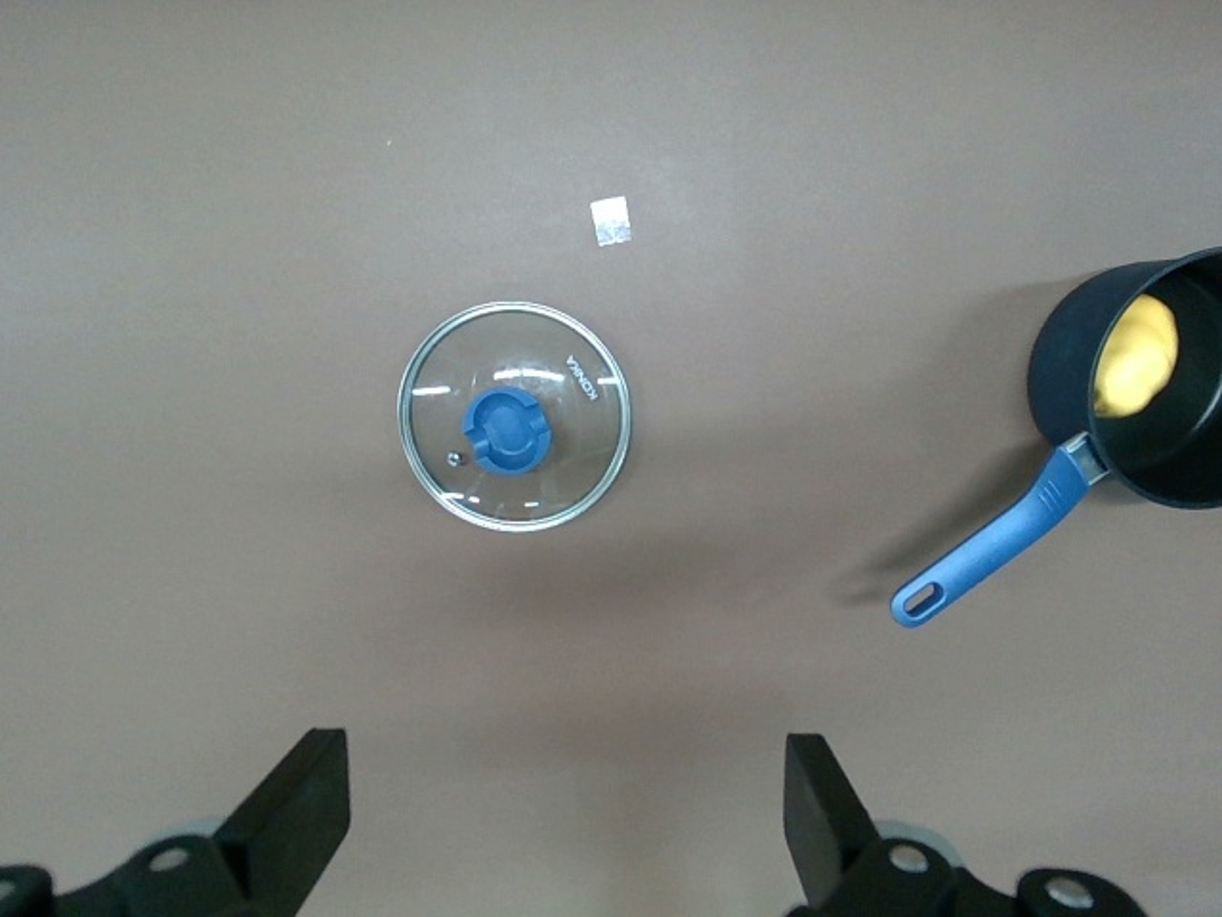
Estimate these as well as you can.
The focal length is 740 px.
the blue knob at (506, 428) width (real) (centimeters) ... 5.2
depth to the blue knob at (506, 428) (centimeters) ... 49.7
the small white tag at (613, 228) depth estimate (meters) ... 0.523
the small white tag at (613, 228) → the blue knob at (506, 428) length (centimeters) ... 16.2
